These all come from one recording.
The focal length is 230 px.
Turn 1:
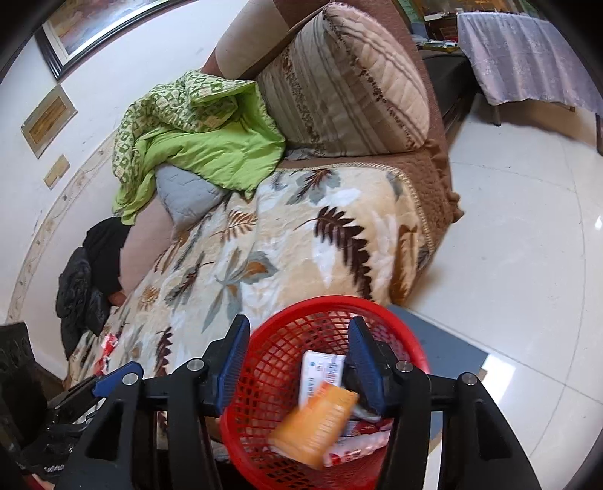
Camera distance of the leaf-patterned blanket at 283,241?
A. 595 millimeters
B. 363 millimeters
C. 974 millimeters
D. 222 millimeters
B.
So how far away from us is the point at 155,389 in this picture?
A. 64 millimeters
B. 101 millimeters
A.
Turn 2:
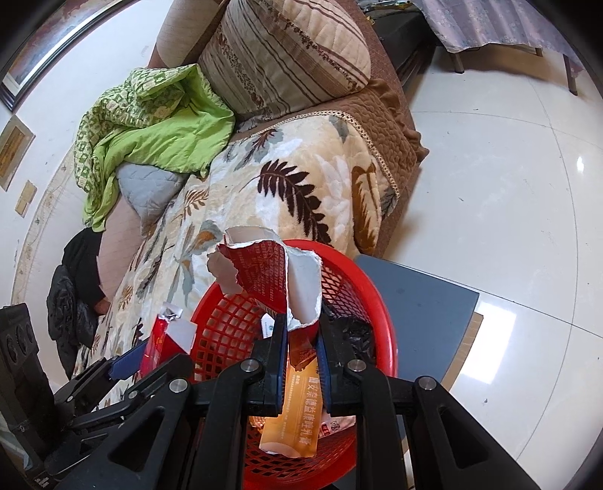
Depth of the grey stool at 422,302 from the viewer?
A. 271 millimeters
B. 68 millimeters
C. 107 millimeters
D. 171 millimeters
A.
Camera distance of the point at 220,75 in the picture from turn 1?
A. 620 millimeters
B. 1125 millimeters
A.
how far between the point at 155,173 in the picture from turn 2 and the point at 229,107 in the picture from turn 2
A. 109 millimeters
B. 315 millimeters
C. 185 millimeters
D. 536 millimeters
B.
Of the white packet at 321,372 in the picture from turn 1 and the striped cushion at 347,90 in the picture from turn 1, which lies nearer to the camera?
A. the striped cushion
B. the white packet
B.
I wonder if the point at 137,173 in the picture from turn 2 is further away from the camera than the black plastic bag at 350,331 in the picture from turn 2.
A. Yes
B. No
A.
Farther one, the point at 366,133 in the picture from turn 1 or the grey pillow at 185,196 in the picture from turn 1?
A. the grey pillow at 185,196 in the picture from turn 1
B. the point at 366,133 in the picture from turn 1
A.
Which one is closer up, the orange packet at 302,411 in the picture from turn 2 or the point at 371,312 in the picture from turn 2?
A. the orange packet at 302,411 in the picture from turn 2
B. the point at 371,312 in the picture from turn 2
B.
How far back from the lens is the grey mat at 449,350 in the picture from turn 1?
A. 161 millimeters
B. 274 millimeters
B.
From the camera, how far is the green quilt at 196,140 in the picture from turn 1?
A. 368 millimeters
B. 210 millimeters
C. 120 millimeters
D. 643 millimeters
D.
